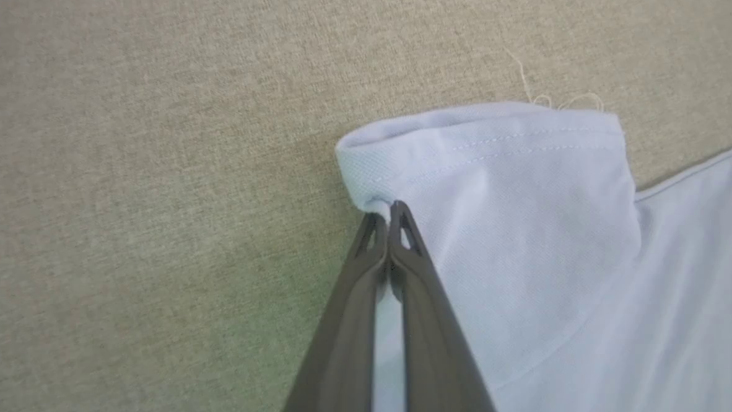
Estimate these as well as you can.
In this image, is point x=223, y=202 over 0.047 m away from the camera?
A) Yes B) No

A

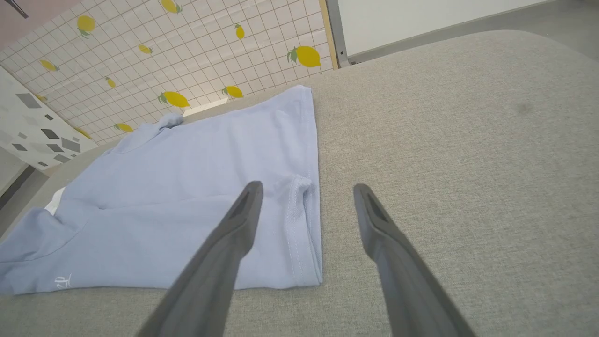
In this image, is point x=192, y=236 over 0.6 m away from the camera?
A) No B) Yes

A

